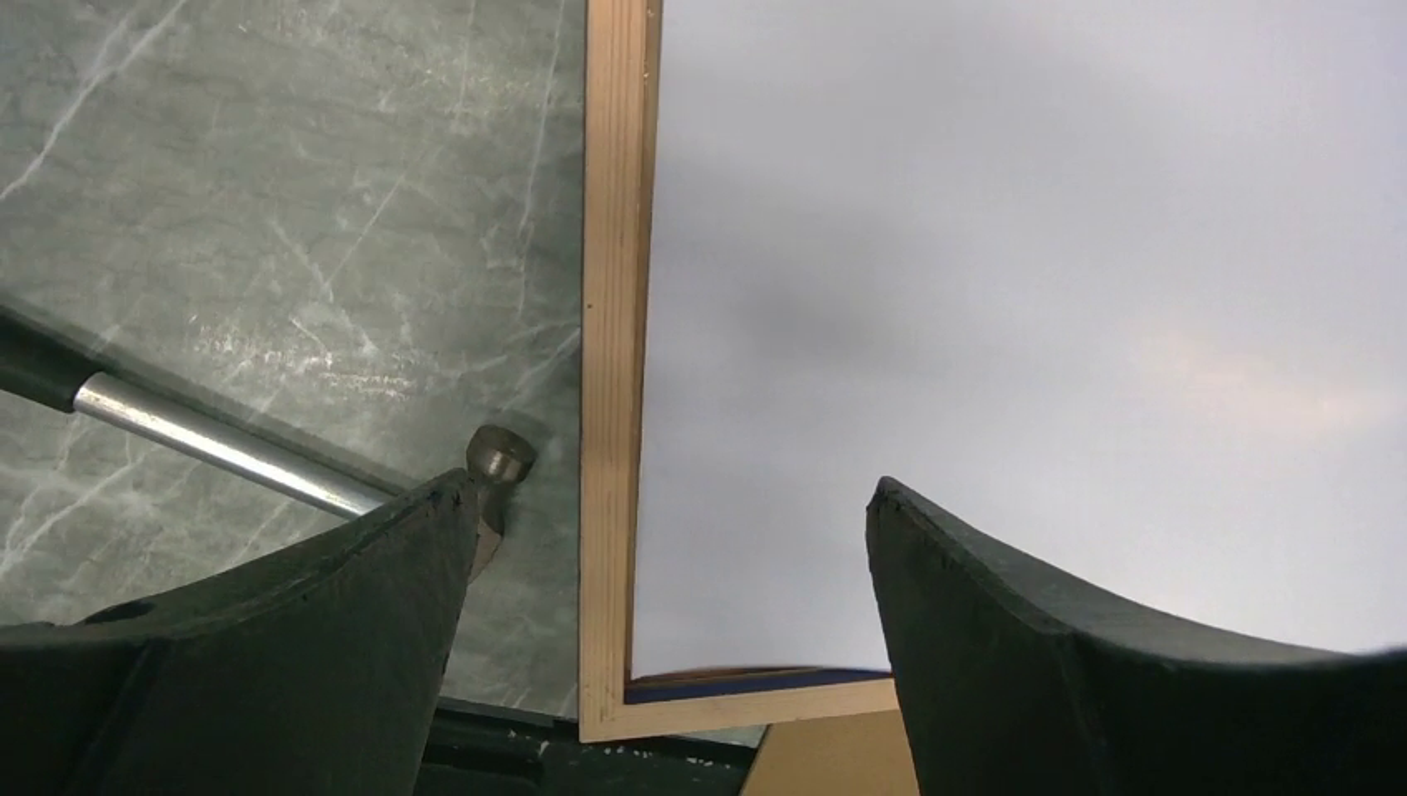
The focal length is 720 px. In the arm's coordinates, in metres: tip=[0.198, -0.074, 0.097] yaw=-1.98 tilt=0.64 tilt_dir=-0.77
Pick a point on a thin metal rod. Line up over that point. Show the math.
Thin metal rod: at (115, 402)
Where the gripper would land: (616, 383)
Offset right in the image ≈ -0.137 m
Offset up in the image ≈ 0.004 m
Image right, in the arm's axes = (cos(yaw), sin(yaw)) = (cos(-1.98), sin(-1.98)) = (-0.398, -0.917)
Image up, in the arm's axes = (-sin(yaw), cos(yaw)) = (0.917, -0.398)
Move = offset right × image right + offset up × image up = -0.137 × (-0.398, -0.917) + 0.004 × (0.917, -0.398) = (0.058, 0.124) m
Goal = tip + move = (0.198, -0.074) + (0.058, 0.124) = (0.256, 0.050) m
Length of the move = √(0.058² + 0.124²) = 0.137 m
Lined up to begin with (within 0.02 m)? 0.137 ≥ 0.02, so no
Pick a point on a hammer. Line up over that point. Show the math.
Hammer: at (50, 373)
Where the gripper would land: (616, 383)
Offset right in the image ≈ -0.150 m
Offset up in the image ≈ 0.012 m
Image right, in the arm's axes = (cos(yaw), sin(yaw)) = (cos(-1.98), sin(-1.98)) = (-0.398, -0.917)
Image up, in the arm's axes = (-sin(yaw), cos(yaw)) = (0.917, -0.398)
Move = offset right × image right + offset up × image up = -0.150 × (-0.398, -0.917) + 0.012 × (0.917, -0.398) = (0.071, 0.133) m
Goal = tip + move = (0.198, -0.074) + (0.071, 0.133) = (0.269, 0.059) m
Length of the move = √(0.071² + 0.133²) = 0.151 m
Lined up to begin with (within 0.02 m)? 0.151 ≥ 0.02, so no
